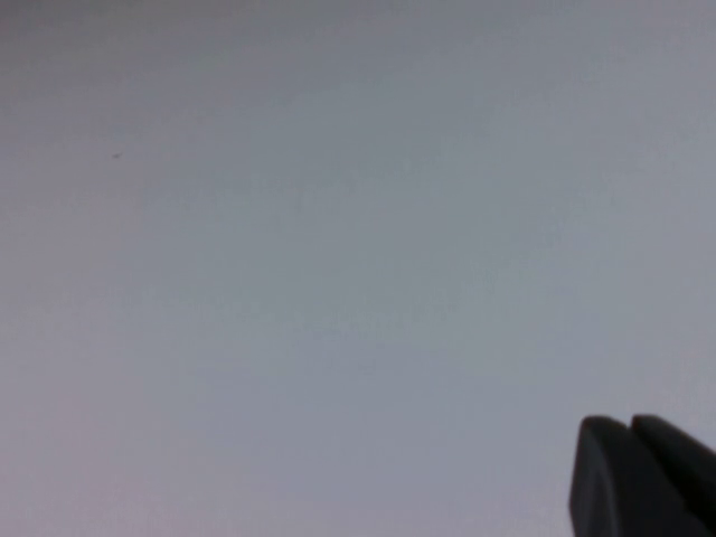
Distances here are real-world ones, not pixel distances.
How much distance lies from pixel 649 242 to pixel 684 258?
3.6 centimetres

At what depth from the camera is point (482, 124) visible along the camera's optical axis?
80.0 centimetres

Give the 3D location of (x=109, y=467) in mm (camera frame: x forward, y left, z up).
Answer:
(727, 261, -194)

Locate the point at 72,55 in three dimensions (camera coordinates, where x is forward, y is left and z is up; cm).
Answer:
(107.9, 44.6, 36.9)

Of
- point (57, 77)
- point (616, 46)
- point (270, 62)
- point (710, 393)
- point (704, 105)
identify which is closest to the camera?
point (710, 393)

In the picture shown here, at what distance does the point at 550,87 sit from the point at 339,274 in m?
0.335

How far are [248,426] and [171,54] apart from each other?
1.993ft

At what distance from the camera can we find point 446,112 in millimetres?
824

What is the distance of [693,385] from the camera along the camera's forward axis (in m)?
0.614

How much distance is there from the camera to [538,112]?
78.6 cm

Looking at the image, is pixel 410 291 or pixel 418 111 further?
pixel 418 111

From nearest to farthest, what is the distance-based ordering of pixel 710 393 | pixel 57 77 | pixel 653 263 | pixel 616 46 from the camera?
pixel 710 393, pixel 653 263, pixel 616 46, pixel 57 77

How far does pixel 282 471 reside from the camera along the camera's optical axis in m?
0.675

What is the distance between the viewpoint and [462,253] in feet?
2.389

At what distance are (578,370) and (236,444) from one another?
351 mm

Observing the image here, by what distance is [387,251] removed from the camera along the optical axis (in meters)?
0.755

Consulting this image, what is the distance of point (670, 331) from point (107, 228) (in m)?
0.678

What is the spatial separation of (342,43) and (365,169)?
0.225 metres

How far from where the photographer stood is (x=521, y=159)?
762 millimetres

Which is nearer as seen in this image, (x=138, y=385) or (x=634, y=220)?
(x=634, y=220)

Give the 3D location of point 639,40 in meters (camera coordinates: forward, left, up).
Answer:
(0.794, -0.336, 0.288)

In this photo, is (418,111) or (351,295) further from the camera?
(418,111)

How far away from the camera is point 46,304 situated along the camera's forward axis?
85.2 cm
